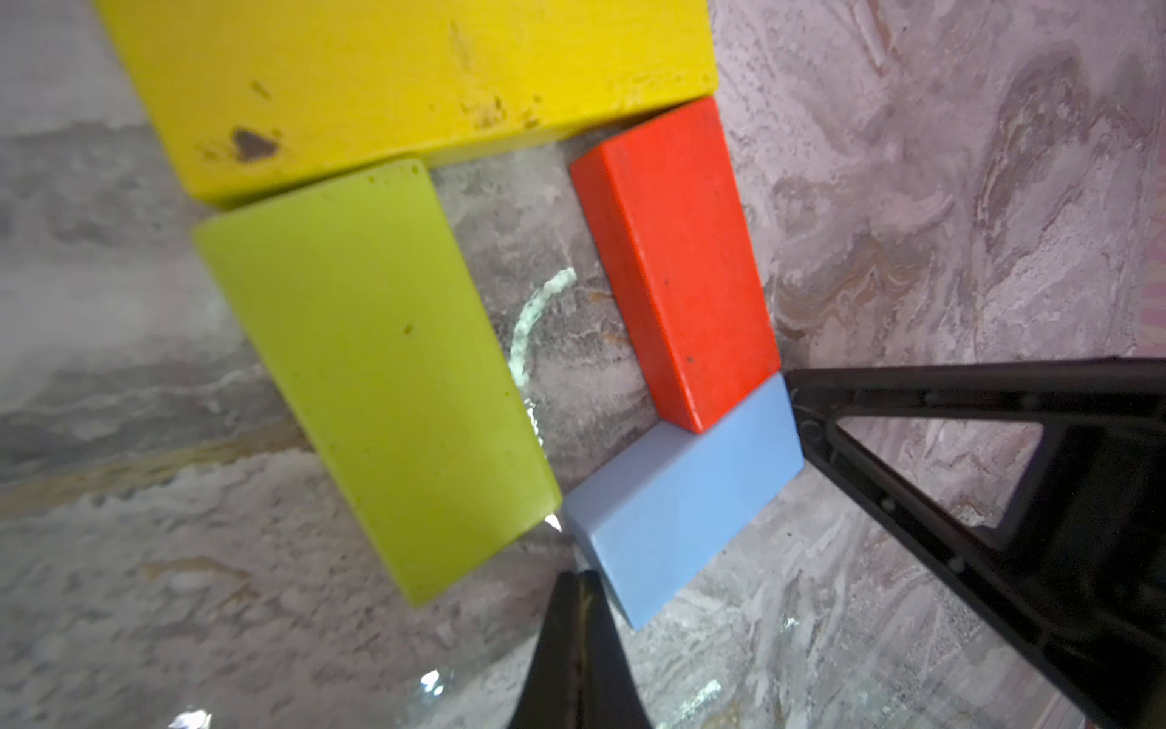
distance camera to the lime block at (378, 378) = 6.0 centimeters
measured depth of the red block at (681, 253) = 8.2 centimeters
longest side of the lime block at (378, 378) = 6.0 centimeters
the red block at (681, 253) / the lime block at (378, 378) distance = 5.9 centimeters
